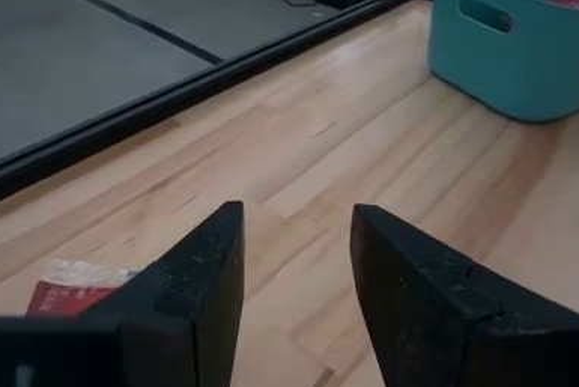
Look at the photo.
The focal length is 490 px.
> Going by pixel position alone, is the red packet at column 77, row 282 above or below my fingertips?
Below.
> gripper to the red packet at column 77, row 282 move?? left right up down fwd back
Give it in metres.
Left 0.117 meters, then down 0.118 meters, then forward 0.141 meters.
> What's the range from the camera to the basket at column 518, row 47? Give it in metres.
0.429 meters.
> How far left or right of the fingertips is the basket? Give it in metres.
Right 0.218 meters.
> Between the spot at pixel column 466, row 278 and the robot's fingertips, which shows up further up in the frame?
The robot's fingertips.
